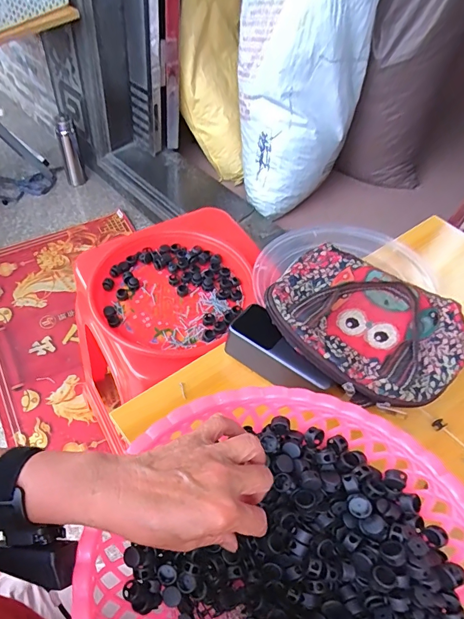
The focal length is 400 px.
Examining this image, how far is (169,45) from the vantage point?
1.374 m

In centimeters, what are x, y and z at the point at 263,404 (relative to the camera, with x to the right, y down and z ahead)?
(2.4, 9.2, 35.8)

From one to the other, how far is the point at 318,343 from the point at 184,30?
1311 mm

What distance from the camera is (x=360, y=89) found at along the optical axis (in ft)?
4.536

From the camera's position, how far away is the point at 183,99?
1494 millimetres

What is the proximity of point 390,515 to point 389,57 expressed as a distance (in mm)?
1354

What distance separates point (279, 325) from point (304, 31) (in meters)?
1.051

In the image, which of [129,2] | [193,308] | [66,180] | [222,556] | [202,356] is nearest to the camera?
[222,556]

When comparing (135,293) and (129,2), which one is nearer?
(135,293)

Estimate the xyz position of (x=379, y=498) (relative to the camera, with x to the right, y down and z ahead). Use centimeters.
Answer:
(11.9, 16.3, 33.0)

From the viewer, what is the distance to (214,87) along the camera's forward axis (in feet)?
4.950

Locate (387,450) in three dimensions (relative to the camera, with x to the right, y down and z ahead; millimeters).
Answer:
(127, 127, 349)

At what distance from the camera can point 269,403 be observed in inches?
14.05

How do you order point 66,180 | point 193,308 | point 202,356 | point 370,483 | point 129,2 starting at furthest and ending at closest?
1. point 66,180
2. point 129,2
3. point 193,308
4. point 202,356
5. point 370,483

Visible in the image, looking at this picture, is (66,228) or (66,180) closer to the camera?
(66,228)

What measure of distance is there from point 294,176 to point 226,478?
1.312 metres

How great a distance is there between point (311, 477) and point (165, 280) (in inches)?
14.98

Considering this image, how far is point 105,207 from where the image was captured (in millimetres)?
1490

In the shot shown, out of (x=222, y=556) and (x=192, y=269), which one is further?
(x=192, y=269)

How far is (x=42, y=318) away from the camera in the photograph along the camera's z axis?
1101 mm

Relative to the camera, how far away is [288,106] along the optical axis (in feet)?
4.403

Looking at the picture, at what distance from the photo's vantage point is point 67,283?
1.225 meters

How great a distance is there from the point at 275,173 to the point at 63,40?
0.751 m
